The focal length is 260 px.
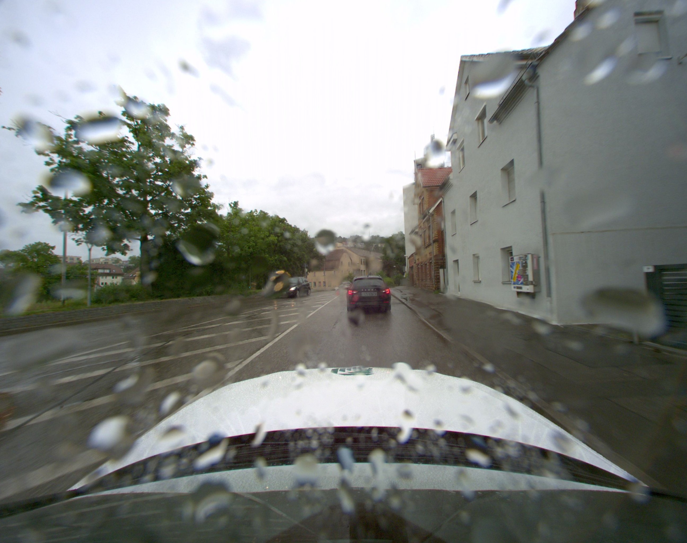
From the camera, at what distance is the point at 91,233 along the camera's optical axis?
1339 cm

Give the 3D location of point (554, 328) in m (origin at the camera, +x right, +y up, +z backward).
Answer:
(4.78, -1.35, -5.97)

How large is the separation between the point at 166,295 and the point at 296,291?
790 centimetres

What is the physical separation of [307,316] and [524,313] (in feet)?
22.7

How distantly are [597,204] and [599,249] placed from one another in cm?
112

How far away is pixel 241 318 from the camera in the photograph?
30.3ft

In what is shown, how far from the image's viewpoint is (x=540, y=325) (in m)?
6.40

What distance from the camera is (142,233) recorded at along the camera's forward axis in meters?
13.4

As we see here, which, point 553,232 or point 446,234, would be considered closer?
point 553,232

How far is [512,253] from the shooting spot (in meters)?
8.12

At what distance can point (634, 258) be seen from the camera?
618 centimetres

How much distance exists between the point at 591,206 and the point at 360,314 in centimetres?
710

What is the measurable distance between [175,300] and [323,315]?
8229 millimetres

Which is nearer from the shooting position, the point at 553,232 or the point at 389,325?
the point at 553,232

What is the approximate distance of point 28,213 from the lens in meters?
11.7

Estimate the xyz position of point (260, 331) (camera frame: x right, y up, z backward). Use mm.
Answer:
(-2419, -1658, -7086)

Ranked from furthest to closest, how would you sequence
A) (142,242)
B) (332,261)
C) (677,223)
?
(332,261)
(142,242)
(677,223)

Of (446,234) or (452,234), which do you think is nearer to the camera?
(452,234)

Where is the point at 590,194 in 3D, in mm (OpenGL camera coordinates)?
(6048, 1856, -6414)

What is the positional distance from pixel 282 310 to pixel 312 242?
38.0m

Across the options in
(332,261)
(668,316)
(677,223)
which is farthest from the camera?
(332,261)

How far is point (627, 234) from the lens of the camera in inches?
246

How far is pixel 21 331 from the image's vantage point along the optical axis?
483 centimetres
